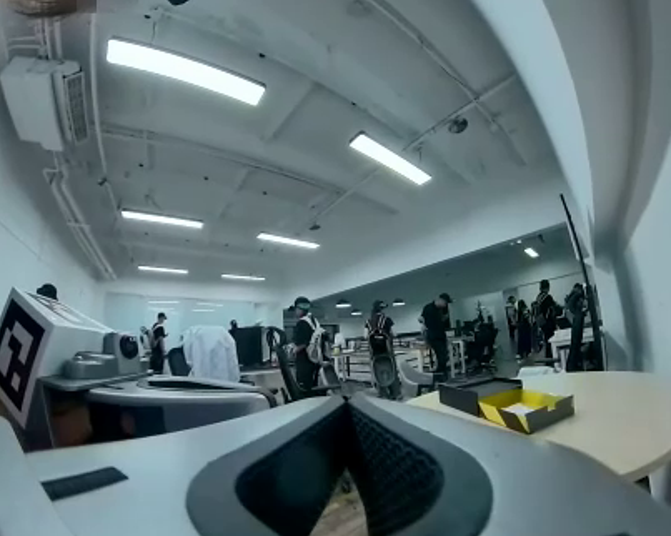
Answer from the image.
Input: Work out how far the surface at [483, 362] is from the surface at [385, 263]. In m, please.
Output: 2.822 m
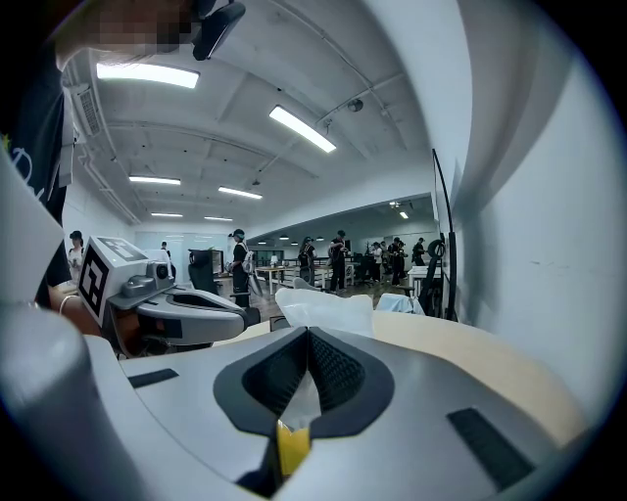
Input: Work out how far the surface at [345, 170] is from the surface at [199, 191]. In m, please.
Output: 4.885 m
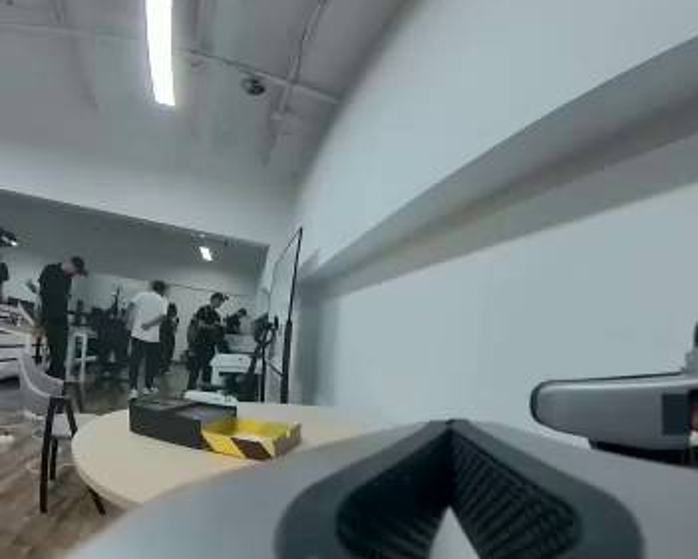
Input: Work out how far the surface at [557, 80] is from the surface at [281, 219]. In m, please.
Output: 3.645 m
